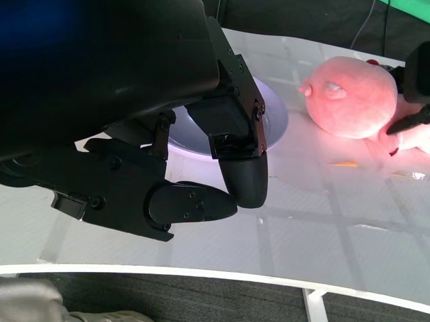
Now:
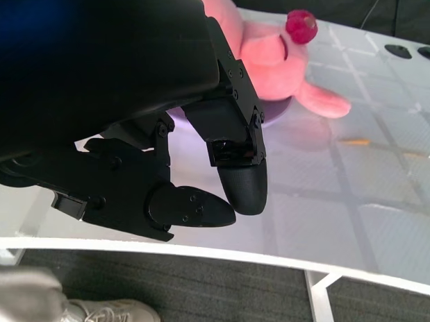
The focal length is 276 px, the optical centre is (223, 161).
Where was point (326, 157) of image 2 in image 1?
[318, 179]
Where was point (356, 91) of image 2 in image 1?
hidden
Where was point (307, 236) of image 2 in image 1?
[300, 257]
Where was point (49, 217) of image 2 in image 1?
[66, 244]
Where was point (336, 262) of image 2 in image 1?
[327, 281]
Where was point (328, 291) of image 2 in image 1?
[324, 299]
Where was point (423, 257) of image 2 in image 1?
[406, 275]
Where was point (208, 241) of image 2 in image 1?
[211, 264]
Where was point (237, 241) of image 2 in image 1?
[237, 263]
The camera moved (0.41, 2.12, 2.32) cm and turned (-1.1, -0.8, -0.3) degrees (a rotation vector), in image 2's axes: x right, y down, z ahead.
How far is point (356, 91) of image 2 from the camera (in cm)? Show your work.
Match in image 1: hidden, so can't triangulate
Depth by eye ≈ 42.7 cm
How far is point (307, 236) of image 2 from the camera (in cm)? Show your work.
Match in image 1: (300, 257)
Lens distortion: small
Without the rotation = (300, 257) rotated by (1.1, 0.8, 0.3) degrees = (303, 252)
Shift in y = 252 - 236 = 16 px
Pixels from centre = 252 - 161 = 91 px
Depth = (focal length · move down - pixels from centre · move ahead) / shift = (276 · 2.12 - 91 · 2.32) / 16 = (585.12 - 211.12) / 16 = 374 / 16 = 23.4 cm
